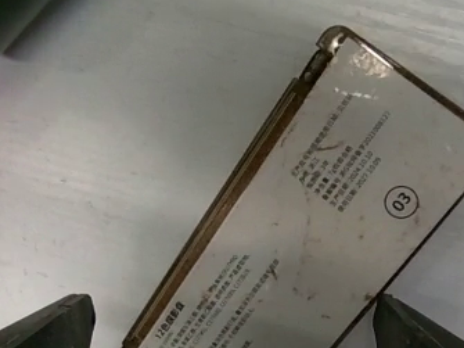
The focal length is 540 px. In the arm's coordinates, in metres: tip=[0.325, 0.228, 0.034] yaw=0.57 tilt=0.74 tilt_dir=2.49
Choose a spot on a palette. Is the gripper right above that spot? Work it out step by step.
Palette: pixel (304, 250)
Going straight down, the gripper lands at: (236, 308)
Error right in the image ≈ 0.019 m
Error up in the image ≈ 0.018 m
Image right, in the arm's axes = (cos(yaw), sin(yaw)) = (cos(0.57), sin(0.57)) = (0.842, 0.540)
Image up, in the arm's axes = (-sin(yaw), cos(yaw)) = (-0.540, 0.842)
Move = error right × image right + error up × image up = 0.019 × (0.842, 0.540) + 0.018 × (-0.540, 0.842) = (0.006, 0.025) m
Target = tip + move = (0.325, 0.228) + (0.006, 0.025) = (0.331, 0.253) m
Length of the move = √(0.006² + 0.025²) = 0.026 m
Lined up (within 0.02 m)? 0.026 ≥ 0.02, so no
